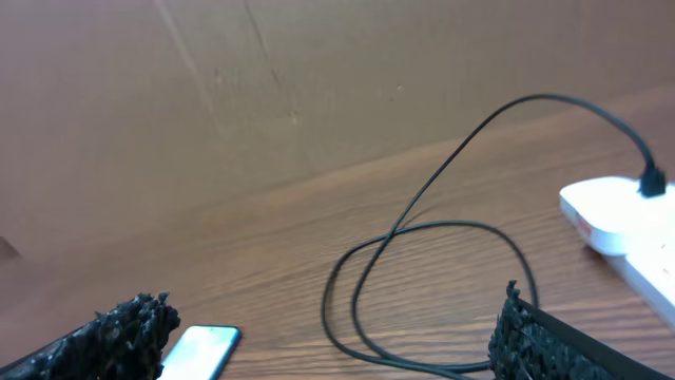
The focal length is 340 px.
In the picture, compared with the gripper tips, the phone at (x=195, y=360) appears lower.
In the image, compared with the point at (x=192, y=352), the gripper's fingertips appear higher.
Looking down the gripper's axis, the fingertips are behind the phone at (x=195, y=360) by 16.1 centimetres.
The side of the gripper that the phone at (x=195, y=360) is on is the left.
